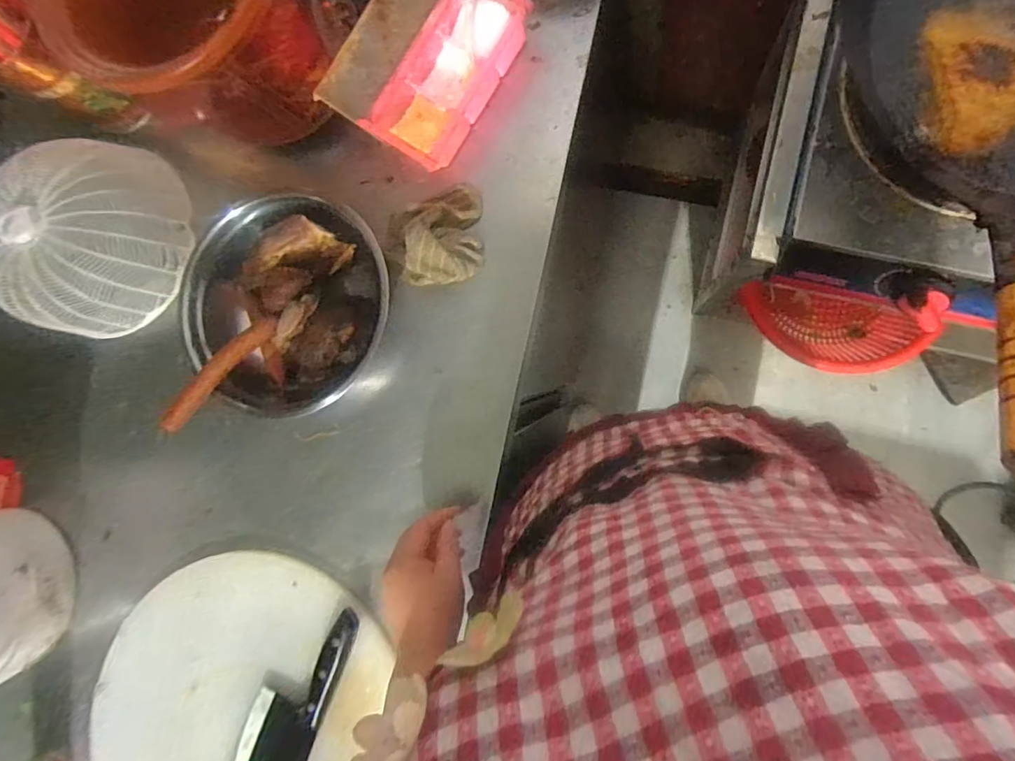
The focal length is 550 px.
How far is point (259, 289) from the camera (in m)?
0.58
